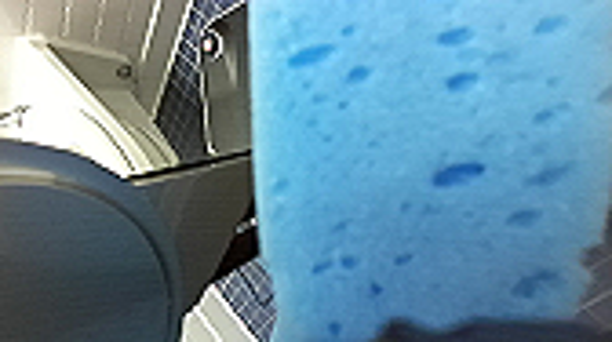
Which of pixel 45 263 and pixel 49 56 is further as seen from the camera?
pixel 49 56

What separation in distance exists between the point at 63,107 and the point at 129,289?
0.796 m

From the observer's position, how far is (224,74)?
24.57 inches

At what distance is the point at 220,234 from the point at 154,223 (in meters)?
0.066

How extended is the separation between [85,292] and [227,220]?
9.6 cm

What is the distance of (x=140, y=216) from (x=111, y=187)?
0.70 inches

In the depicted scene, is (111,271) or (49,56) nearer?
(111,271)

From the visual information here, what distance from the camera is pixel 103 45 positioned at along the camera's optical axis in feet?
2.860

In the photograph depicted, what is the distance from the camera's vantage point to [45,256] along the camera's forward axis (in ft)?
0.354

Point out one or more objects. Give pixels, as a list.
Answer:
- sponge [420, 165]

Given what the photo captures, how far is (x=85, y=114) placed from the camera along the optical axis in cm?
71.4

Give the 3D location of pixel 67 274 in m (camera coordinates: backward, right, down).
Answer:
(-0.114, -0.083, 0.037)

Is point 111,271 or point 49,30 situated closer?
point 111,271

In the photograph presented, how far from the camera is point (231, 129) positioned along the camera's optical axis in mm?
621

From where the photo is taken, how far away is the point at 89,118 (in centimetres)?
71.0

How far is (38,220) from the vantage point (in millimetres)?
104

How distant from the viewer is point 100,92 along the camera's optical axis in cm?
87.4

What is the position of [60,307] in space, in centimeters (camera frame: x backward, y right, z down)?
(-11.5, -8.7, 4.9)
